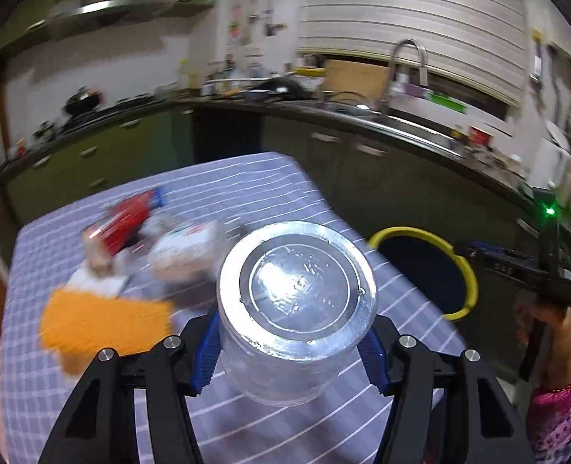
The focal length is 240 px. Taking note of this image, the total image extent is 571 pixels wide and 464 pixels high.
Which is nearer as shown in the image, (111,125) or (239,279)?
(239,279)

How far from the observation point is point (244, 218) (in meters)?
0.367

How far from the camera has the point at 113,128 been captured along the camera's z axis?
3.493 ft

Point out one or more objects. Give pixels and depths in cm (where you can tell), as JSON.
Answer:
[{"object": "red can", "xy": [128, 221], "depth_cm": 25.8}, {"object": "orange ribbed foam sleeve", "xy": [103, 323], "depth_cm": 15.0}, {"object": "yellow-rimmed bin", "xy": [460, 269], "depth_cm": 38.4}, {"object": "white label", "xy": [188, 250], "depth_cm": 20.5}, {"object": "clear plastic cup", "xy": [294, 308]}, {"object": "checked tablecloth", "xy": [250, 419], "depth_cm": 14.7}]

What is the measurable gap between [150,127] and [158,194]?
4.149ft

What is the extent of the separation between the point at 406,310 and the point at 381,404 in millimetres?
119

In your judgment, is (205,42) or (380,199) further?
(205,42)

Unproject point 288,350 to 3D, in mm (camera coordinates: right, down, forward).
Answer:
(1, 35, 65)

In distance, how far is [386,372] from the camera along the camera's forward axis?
61 millimetres

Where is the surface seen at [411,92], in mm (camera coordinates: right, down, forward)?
(642, -720, 937)

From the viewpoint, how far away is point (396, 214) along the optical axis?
29.97 inches

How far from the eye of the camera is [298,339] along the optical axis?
0.220 ft

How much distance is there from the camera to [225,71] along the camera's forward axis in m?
1.390

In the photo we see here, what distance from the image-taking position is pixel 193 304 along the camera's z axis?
0.236 m

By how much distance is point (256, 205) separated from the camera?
39.7 cm

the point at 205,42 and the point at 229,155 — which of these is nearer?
the point at 229,155

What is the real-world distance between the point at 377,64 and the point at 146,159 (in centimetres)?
155.1

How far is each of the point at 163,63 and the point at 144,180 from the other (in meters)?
1.858
